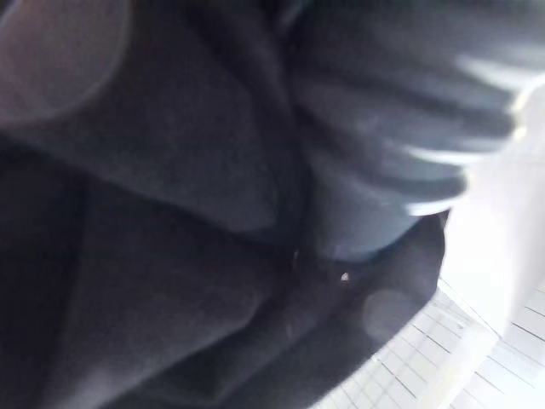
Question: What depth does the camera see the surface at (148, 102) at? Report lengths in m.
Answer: That's 0.062 m.

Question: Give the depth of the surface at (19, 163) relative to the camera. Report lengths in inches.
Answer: Looks like 2.1 in.

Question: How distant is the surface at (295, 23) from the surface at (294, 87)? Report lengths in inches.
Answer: My estimate is 0.5 in.

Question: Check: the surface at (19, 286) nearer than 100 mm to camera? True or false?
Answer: True

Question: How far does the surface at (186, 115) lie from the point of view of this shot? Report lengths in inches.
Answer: Approximately 2.4 in.

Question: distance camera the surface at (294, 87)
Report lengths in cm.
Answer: I'd estimate 5.8 cm.

